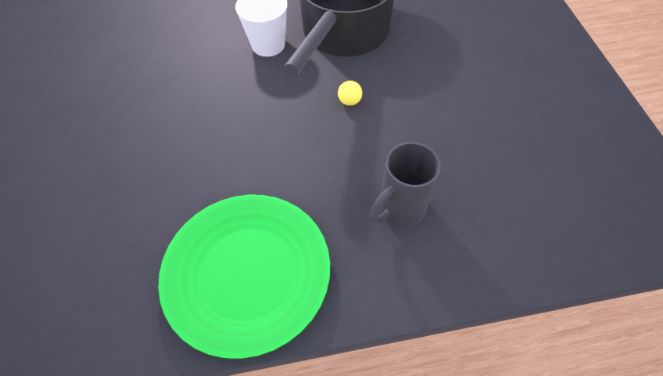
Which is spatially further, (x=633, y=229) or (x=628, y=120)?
(x=628, y=120)

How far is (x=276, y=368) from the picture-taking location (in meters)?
1.236

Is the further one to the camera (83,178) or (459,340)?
(459,340)

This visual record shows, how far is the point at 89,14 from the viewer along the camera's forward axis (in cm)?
87.7

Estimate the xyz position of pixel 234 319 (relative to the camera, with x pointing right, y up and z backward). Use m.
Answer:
(-0.123, -0.165, -0.556)

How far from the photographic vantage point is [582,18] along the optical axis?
1972mm

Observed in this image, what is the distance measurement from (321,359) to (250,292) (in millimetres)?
761

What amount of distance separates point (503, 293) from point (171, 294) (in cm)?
42.6

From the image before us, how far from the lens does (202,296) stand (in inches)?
22.53

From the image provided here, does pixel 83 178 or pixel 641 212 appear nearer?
pixel 641 212

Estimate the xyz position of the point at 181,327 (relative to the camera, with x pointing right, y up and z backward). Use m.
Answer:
(-0.183, -0.169, -0.539)

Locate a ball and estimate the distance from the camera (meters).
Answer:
[349, 92], 0.709 meters

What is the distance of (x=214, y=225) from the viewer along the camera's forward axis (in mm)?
617

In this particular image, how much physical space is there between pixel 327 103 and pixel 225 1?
0.346 metres

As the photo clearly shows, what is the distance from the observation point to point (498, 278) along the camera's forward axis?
1.908 feet

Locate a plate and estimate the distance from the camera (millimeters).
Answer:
(244,276), 585 millimeters

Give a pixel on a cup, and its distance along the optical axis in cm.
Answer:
(264,31), 74.7 cm

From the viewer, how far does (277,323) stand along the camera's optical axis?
54.6cm

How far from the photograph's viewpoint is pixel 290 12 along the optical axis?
34.23 inches

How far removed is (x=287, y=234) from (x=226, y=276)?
98mm
